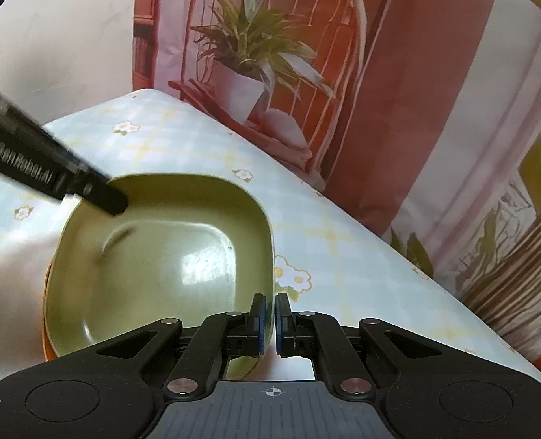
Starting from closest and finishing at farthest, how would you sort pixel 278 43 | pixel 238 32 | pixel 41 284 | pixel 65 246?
pixel 65 246 → pixel 41 284 → pixel 278 43 → pixel 238 32

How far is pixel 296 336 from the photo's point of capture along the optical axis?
0.094 meters

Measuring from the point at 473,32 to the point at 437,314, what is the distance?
0.288 meters

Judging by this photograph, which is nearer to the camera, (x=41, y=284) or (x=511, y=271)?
(x=41, y=284)

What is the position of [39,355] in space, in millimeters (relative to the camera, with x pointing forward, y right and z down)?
(149, -170, 97)

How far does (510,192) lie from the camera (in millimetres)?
237

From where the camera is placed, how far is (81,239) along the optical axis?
169mm

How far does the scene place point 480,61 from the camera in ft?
0.676

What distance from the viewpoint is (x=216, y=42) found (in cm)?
47.0

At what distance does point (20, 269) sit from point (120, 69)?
37.55 inches

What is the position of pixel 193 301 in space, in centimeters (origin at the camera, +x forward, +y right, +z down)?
(17.3, -4.8, 5.0)

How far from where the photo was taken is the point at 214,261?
18.8 cm

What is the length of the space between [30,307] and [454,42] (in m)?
0.459

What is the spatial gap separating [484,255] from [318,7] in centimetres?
37.2

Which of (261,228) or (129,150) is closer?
(261,228)

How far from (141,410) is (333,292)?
21.6cm

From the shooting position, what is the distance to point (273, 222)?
0.964 ft

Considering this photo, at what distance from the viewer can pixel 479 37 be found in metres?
0.194

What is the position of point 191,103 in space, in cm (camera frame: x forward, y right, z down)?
(60.6, -17.5, -26.0)

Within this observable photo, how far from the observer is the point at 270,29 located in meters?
0.376

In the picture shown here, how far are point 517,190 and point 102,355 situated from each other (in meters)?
0.354

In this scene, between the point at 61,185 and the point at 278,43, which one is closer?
the point at 61,185

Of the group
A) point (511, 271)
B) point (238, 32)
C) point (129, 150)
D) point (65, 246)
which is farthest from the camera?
point (238, 32)
